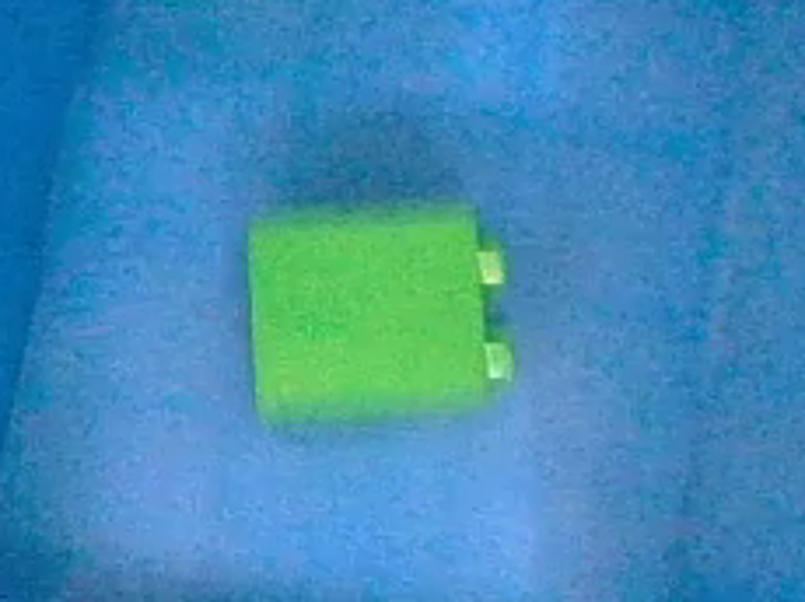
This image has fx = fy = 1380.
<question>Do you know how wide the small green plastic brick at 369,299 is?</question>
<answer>38 millimeters.</answer>
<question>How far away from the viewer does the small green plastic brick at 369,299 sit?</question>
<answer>225 millimeters.</answer>
